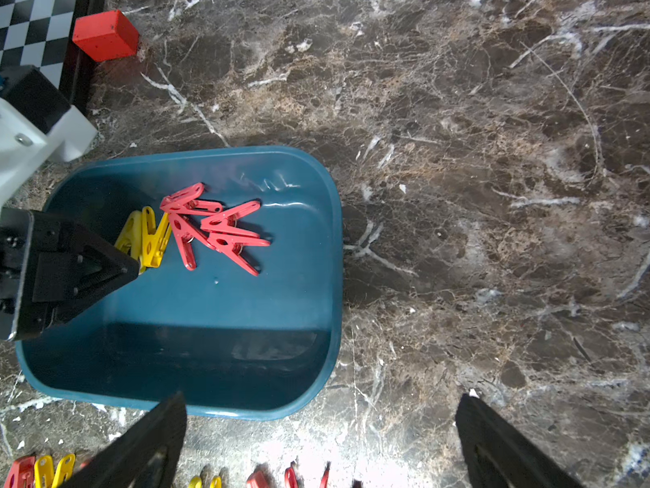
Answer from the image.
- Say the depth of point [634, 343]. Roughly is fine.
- The camera is 0.19 m from point [634, 343].
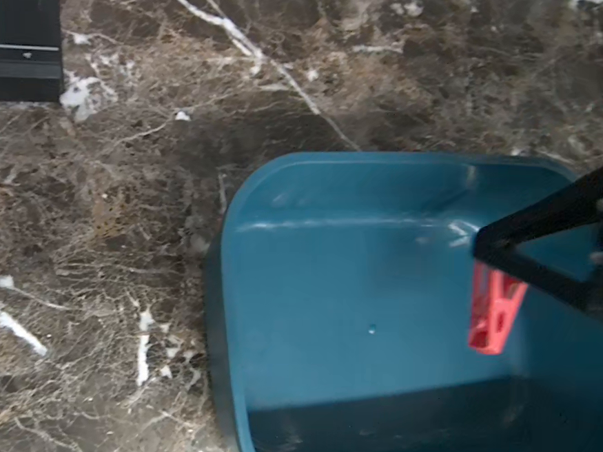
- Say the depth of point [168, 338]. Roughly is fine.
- The camera is 0.25 m from point [168, 338].
